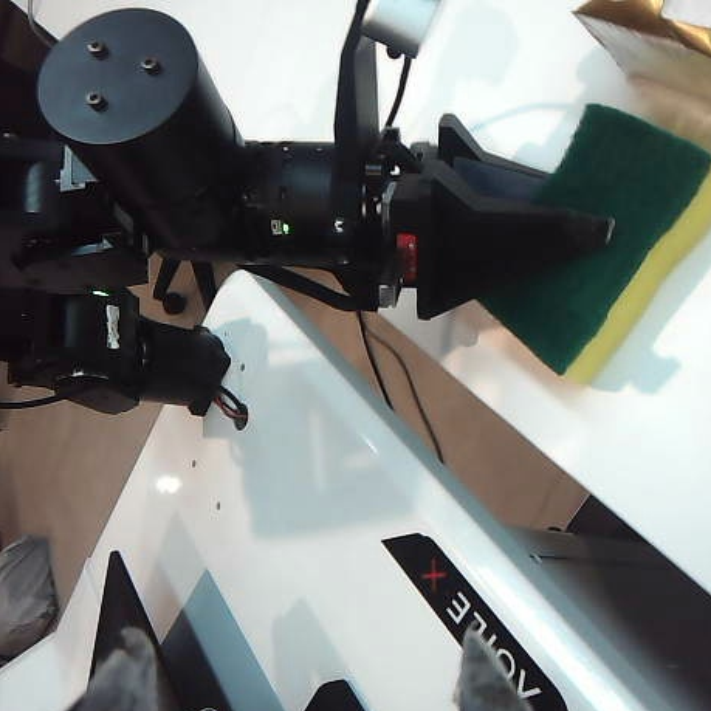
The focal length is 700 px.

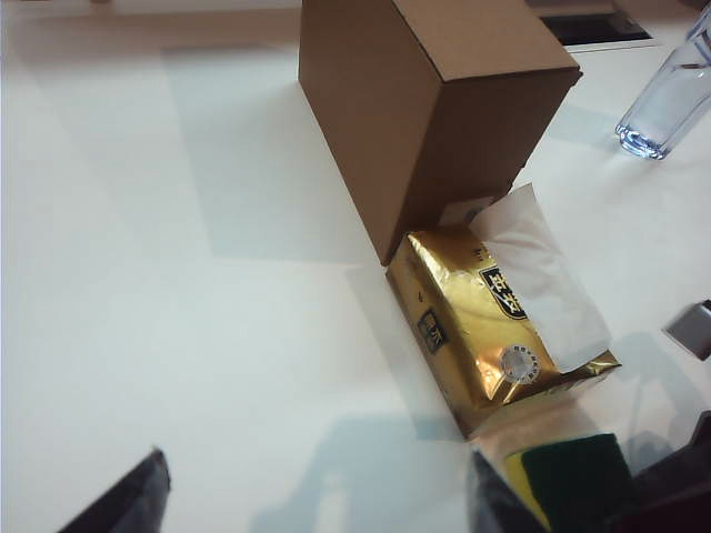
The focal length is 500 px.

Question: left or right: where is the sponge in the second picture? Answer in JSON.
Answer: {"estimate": "right"}

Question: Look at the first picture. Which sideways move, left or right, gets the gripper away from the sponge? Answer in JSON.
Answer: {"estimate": "left"}

